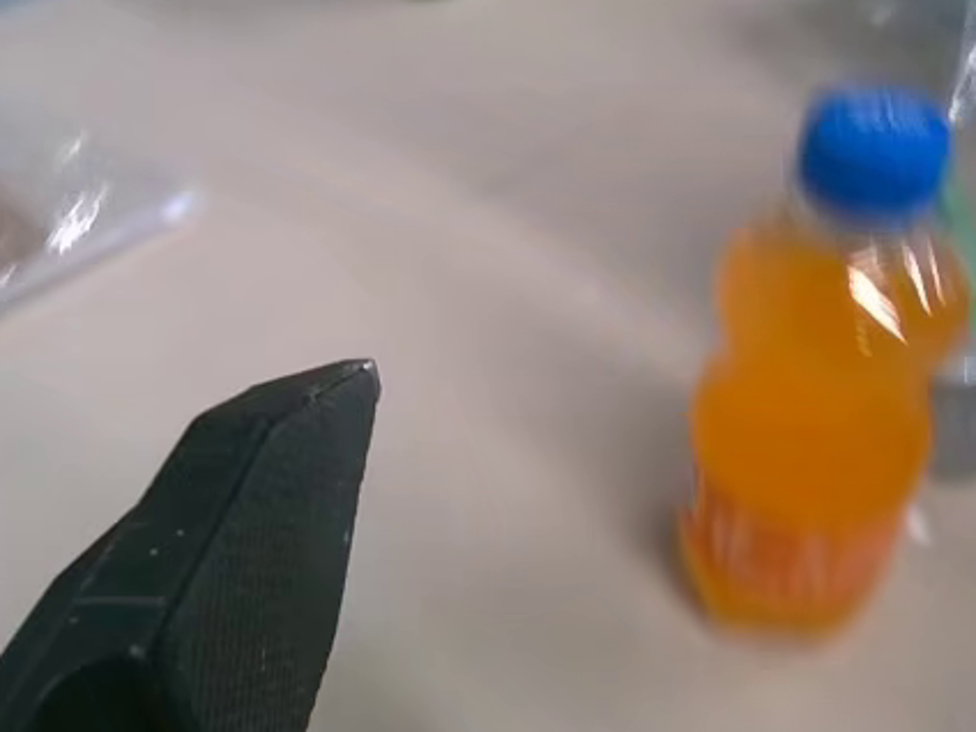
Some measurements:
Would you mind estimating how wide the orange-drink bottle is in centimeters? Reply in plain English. About 4.0cm across.
